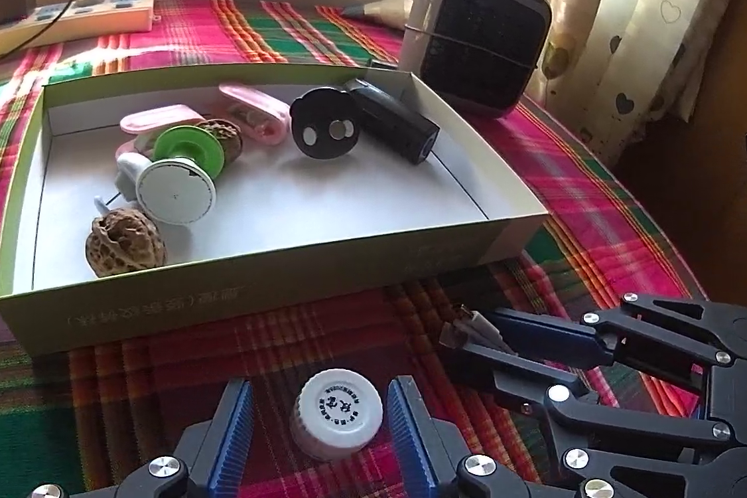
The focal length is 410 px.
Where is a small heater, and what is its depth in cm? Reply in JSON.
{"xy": [479, 32], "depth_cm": 26.0}
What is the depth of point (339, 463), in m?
0.127
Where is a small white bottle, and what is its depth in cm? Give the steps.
Position in the image: (339, 414)
Opposite edges: (323, 461), (351, 370)
Apparent size = sqrt((351 - 323)**2 + (461 - 370)**2) = 95 px
Real size ~ 3.0 cm
Depth = focal length * real size / apparent size = 410 * 3.0 / 95 = 12.9 cm
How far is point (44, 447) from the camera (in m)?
0.105
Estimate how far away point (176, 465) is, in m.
0.076
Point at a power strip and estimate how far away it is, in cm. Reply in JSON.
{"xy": [35, 22], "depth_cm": 25.8}
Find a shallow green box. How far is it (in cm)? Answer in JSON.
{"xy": [253, 291], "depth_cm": 13.9}
